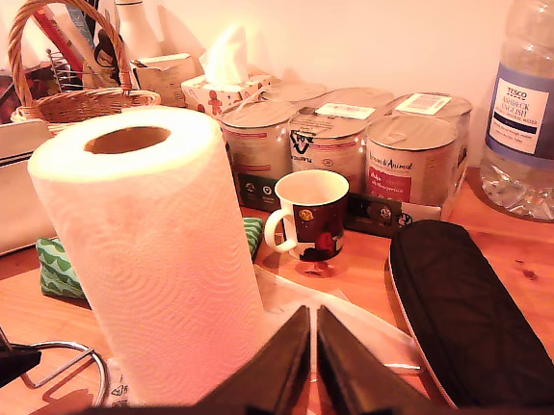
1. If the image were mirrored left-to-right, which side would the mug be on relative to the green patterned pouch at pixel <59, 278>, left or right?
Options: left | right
left
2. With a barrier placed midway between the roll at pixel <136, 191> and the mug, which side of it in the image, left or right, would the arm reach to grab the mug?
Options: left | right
right
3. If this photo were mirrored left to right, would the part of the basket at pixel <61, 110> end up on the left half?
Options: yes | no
no
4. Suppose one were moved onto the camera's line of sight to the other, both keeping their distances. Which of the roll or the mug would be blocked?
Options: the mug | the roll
the mug
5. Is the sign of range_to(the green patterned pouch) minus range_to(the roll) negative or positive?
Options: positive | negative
positive
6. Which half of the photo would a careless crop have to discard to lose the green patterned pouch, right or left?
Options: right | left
left
